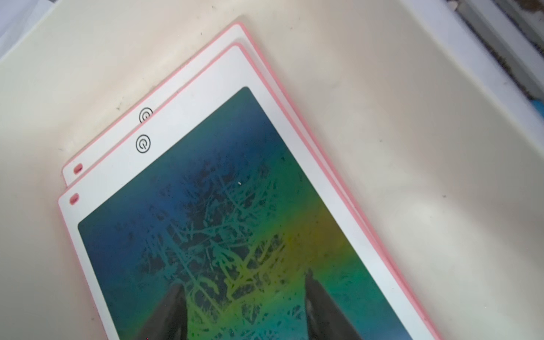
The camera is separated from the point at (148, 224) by 18 cm.
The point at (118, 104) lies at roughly 19 cm from the camera.
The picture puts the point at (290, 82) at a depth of 17 cm.
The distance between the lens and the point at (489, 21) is 16 cm.
